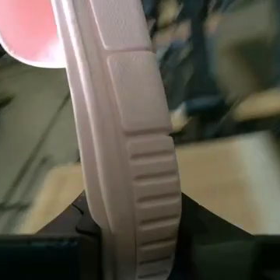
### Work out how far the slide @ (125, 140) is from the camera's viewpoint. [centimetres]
Roughly 6.4 centimetres.

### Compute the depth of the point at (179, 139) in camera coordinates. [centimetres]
Roughly 69.4 centimetres.

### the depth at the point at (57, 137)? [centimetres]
Roughly 284.0 centimetres.

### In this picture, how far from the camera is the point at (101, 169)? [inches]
Roughly 2.5 inches.

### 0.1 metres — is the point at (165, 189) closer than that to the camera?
Yep.

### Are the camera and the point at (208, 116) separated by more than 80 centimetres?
Nope.

